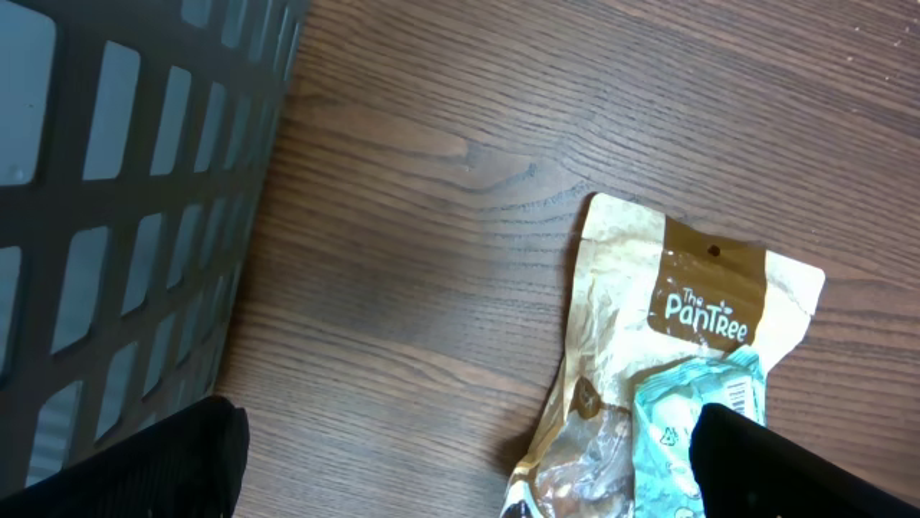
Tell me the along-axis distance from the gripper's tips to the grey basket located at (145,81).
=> 4.4 centimeters
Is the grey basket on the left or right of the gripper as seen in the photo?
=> left
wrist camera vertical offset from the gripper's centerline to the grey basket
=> up 6.2 centimeters
